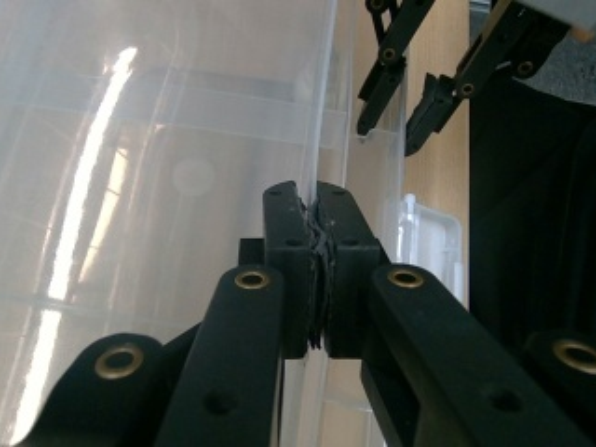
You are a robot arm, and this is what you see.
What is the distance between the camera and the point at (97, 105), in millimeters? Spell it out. Two hundred forty-one millimetres.
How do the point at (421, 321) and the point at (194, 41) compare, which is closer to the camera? The point at (421, 321).
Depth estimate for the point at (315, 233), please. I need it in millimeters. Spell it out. One hundred millimetres.
